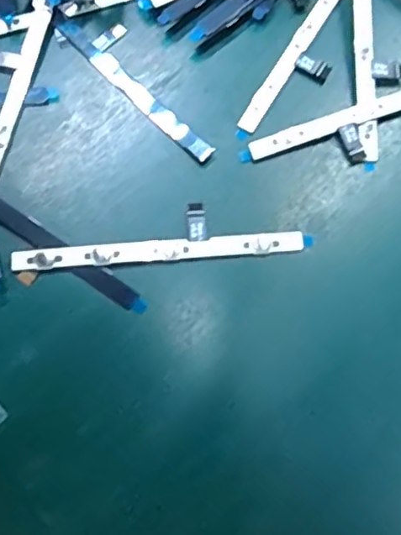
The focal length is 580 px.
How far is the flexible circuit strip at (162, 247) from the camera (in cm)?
11.9
